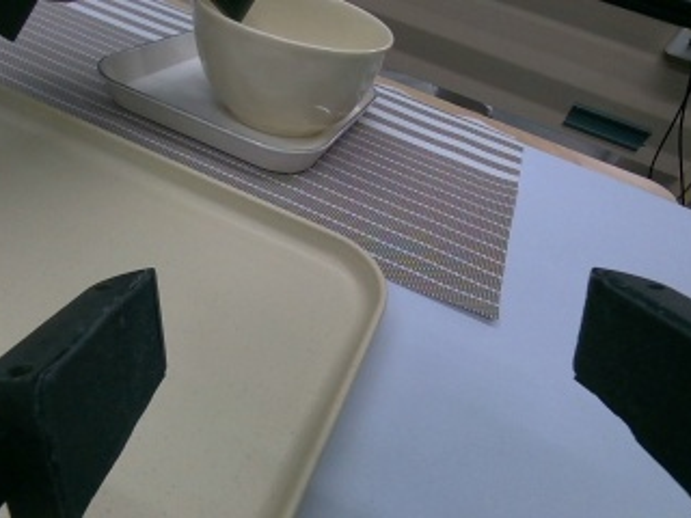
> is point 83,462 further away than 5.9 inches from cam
no
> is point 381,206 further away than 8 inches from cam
yes
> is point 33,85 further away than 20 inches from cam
no
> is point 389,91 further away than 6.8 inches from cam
yes
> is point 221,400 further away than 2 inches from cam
yes
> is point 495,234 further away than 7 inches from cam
yes
